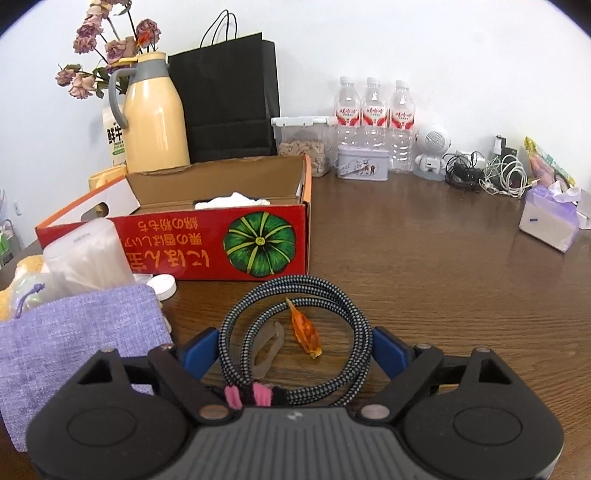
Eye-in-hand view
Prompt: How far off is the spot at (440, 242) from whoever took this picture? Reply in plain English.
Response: Somewhere near 0.297 meters.

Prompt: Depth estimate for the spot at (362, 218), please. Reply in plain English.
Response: The spot at (362, 218) sits about 0.353 meters away.

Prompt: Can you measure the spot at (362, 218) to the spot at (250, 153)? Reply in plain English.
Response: Estimated: 0.327 meters.

